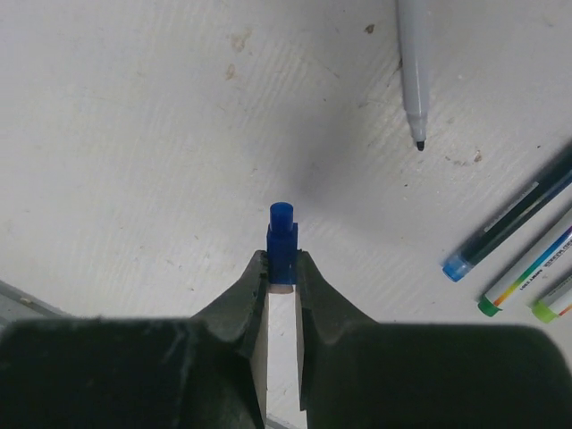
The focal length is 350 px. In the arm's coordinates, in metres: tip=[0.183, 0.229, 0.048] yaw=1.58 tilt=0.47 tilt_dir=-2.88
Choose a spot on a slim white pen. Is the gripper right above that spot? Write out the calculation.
Slim white pen: at (417, 89)
Where the gripper would land: (292, 226)
Offset right in the image ≈ 0.053 m
Offset up in the image ≈ 0.067 m
Image right, in the arm's axes = (cos(yaw), sin(yaw)) = (cos(1.58), sin(1.58)) = (-0.009, 1.000)
Image up, in the arm's axes = (-sin(yaw), cos(yaw)) = (-1.000, -0.009)
Move = offset right · image right + offset up · image up = 0.053 · (-0.009, 1.000) + 0.067 · (-1.000, -0.009) = (-0.067, 0.052) m
Target = tip + move = (0.183, 0.229) + (-0.067, 0.052) = (0.116, 0.281) m
Distance to move = √((-0.067)² + 0.052²) = 0.085 m
Lined up (within 0.02 m)? 0.085 ≥ 0.02, so no
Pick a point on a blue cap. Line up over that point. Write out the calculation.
Blue cap: at (456, 268)
Where the gripper would land: (292, 226)
Offset right in the image ≈ 0.082 m
Offset up in the image ≈ -0.015 m
Image right, in the arm's axes = (cos(yaw), sin(yaw)) = (cos(1.58), sin(1.58)) = (-0.009, 1.000)
Image up, in the arm's axes = (-sin(yaw), cos(yaw)) = (-1.000, -0.009)
Move = offset right · image right + offset up · image up = 0.082 · (-0.009, 1.000) + (-0.015) · (-1.000, -0.009) = (0.014, 0.082) m
Target = tip + move = (0.183, 0.229) + (0.014, 0.082) = (0.197, 0.311) m
Distance to move = √(0.014² + 0.082²) = 0.083 m
Already lined up (within 0.02 m)? 0.083 ≥ 0.02, so no
